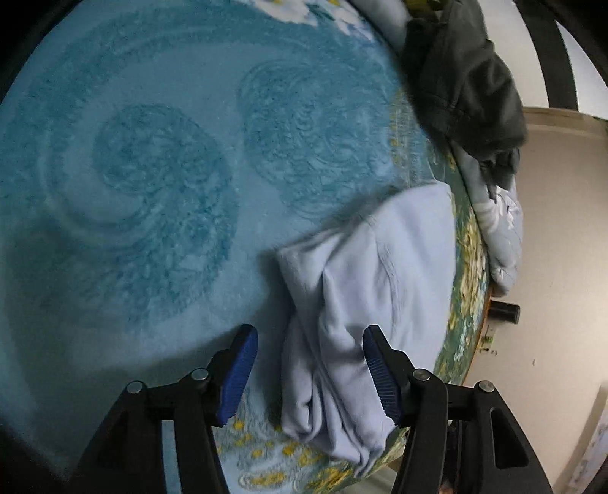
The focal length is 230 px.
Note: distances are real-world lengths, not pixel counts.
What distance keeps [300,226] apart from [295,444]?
0.666 feet

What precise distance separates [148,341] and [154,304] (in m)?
0.022

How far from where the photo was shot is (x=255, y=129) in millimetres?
128

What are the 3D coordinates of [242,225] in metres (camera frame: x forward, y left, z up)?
(0.131, 0.038, 0.023)

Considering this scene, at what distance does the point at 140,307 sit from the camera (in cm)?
9.7

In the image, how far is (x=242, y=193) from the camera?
0.129m

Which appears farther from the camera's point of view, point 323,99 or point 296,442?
point 296,442

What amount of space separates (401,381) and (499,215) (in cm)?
65.6

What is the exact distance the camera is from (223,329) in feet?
0.426

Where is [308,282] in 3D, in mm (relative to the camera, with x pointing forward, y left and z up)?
(130, -1, -9)

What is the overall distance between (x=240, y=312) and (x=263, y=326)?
0.019 meters

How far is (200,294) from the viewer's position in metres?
0.119

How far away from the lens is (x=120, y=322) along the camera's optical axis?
0.294ft

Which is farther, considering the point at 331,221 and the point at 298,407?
the point at 331,221

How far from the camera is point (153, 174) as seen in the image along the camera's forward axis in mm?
95

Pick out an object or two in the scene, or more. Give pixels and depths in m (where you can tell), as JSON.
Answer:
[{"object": "blue patterned blanket", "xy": [152, 171], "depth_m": 0.094}, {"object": "pale blue garment", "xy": [365, 304]}, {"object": "dark grey garment", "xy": [464, 76]}]

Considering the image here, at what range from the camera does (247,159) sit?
0.420 ft
